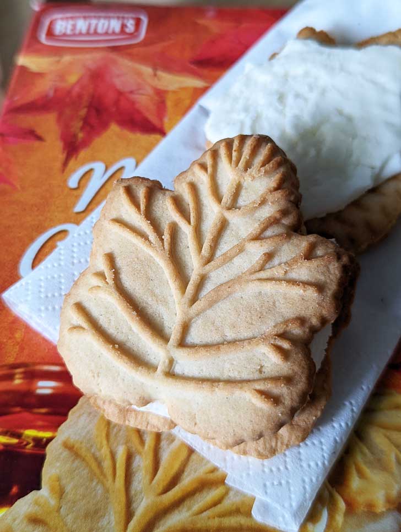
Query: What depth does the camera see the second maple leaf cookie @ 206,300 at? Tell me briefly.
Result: Maybe 149 mm.
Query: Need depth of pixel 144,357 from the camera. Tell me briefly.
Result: Pixel 144,357 sits about 149 mm away.
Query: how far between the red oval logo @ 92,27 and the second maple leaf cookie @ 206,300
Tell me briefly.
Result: Somewhere around 128 mm.
